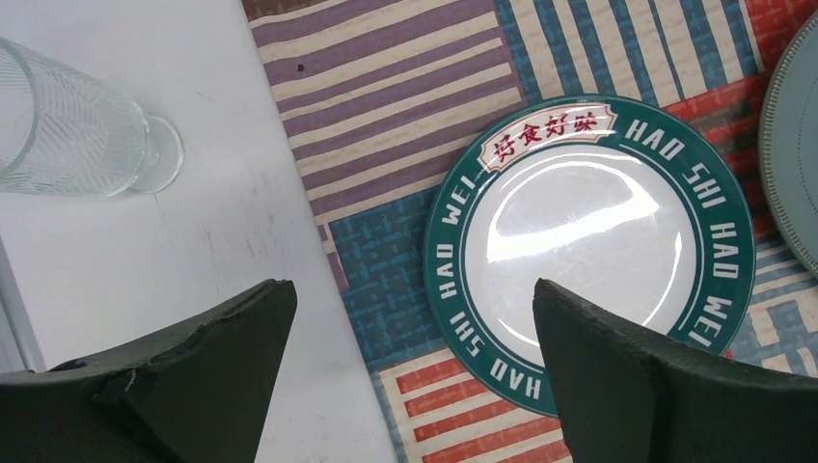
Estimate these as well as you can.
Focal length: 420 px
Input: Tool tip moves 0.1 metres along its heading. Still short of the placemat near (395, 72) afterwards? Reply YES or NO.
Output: YES
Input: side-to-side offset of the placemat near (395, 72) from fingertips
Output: left 0.011 metres
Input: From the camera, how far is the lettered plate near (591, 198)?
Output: 0.269 metres
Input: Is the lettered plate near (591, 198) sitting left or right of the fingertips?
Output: right
